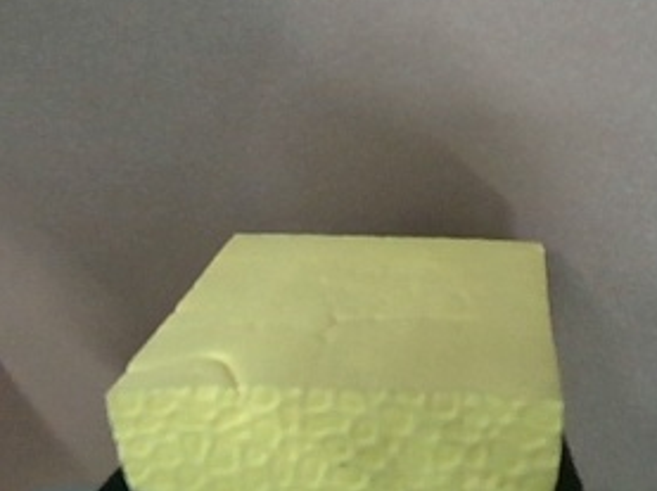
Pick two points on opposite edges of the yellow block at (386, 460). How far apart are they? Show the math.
Physical size ≈ 5.7 cm
Edge pixels: (122, 460), (558, 460)
Size in the image = 558 - 122 = 436 px
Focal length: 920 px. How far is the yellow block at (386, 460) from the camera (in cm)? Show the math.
Distance = focal length * physical size / size in the image = 920 * 5.7 / 436 = 12.0 cm
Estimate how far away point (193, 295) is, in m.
0.146
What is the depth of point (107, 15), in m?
0.185
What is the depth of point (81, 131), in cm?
19.1
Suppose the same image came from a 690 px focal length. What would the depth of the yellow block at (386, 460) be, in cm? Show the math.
Distance = focal length * physical size / size in the image = 690 * 5.7 / 436 = 9.0 cm
